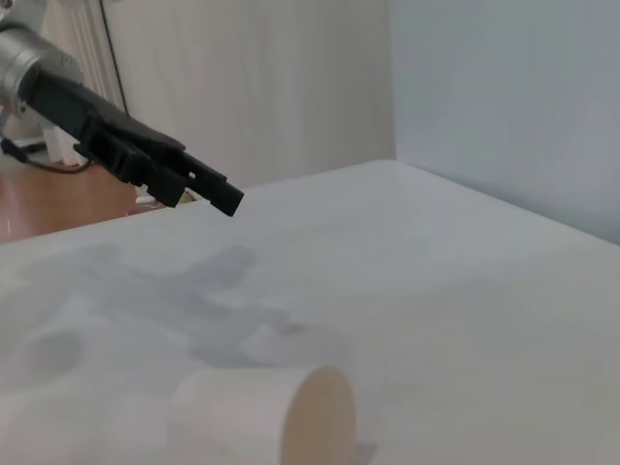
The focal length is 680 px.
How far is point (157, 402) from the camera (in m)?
0.452
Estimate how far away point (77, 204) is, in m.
2.903
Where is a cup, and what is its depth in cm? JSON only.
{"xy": [265, 435], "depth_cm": 31.2}
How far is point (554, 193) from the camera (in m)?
0.650
